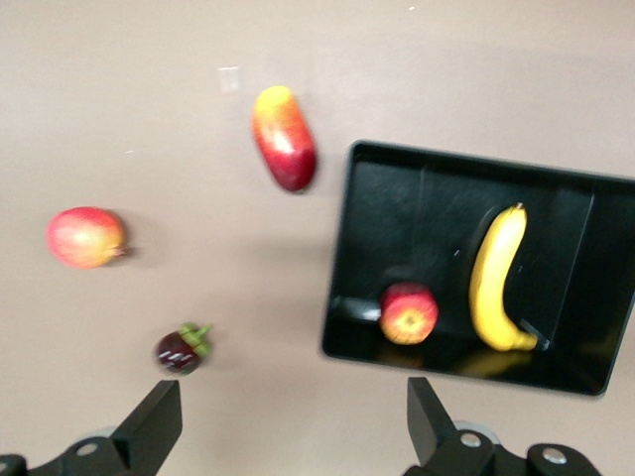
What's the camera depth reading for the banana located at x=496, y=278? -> 18.6 in
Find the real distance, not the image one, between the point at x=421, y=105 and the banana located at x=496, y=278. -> 9.1 in
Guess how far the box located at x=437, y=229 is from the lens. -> 19.6 in
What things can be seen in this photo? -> There is a banana, a few red and yellow fruits, a small dark purple item with a green top, a black tray and two dark gripper fingers.
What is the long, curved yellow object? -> It is a banana.
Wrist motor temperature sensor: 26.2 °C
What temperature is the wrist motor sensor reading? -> 26.2 °C
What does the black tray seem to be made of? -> It seems to be made of plastic.
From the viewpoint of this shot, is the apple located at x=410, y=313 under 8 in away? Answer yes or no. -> No
